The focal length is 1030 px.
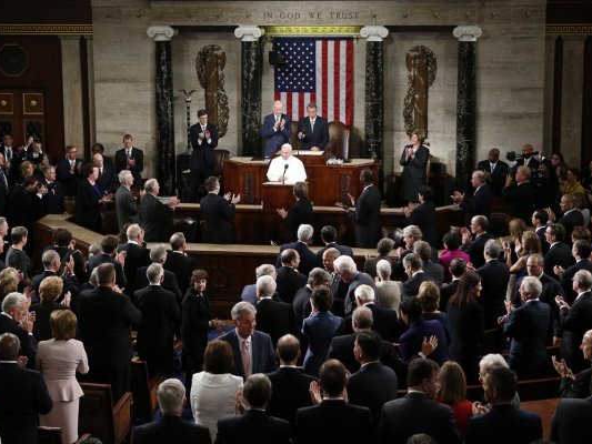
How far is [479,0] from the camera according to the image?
62.3 feet

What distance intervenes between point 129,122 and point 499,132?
7.10 m

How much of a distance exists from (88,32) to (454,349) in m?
13.3

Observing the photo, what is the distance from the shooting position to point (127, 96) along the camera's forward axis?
65.6 feet

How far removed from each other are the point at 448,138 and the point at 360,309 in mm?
12253

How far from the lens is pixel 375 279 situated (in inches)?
425

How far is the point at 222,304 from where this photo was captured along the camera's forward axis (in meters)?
13.9

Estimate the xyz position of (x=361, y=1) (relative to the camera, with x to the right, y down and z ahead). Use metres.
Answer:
(1.22, -4.10, 19.17)

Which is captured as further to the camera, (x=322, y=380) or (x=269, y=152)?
(x=269, y=152)

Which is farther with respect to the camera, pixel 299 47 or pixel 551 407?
pixel 299 47

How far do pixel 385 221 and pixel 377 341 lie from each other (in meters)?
8.73

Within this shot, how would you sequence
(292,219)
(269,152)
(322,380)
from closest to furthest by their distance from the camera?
(322,380)
(292,219)
(269,152)

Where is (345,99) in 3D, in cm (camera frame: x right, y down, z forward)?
(97, -238, 2000)

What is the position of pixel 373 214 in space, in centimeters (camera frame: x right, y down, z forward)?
(109, -10, 1448)

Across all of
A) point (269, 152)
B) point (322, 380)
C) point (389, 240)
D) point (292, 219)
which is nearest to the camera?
point (322, 380)

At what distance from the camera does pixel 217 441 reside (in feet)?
21.7

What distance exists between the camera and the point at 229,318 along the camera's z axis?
13944 millimetres

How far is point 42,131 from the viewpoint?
21.1 m

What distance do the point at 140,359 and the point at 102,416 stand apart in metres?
2.13

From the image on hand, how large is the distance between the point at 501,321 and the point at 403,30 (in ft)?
34.9

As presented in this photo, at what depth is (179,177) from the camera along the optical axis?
20.2m

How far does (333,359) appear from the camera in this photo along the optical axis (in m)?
7.41

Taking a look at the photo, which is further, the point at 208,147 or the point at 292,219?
the point at 208,147
